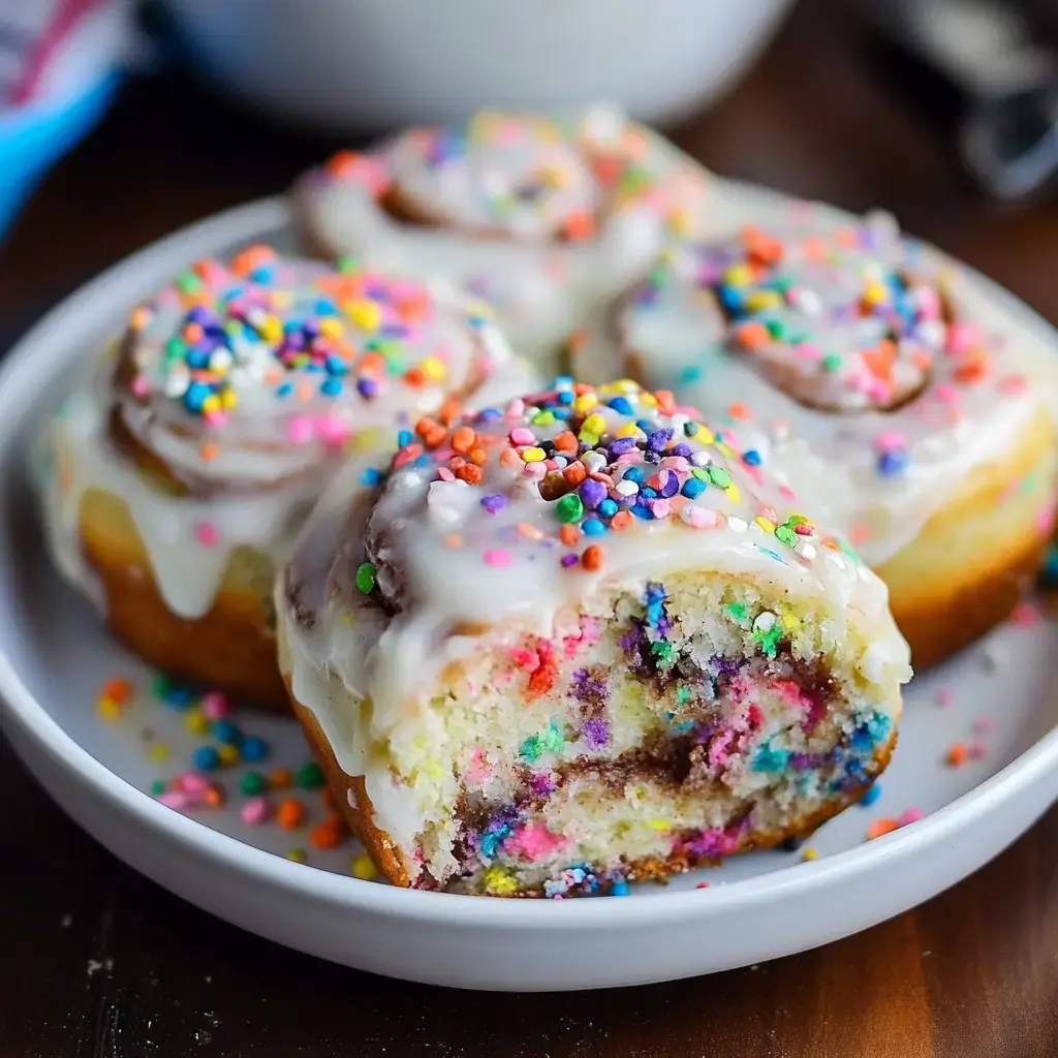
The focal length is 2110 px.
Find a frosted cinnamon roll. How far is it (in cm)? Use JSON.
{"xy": [581, 651], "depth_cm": 26.3}
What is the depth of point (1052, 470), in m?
0.308
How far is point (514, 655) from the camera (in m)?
0.259
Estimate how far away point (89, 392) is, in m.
0.312
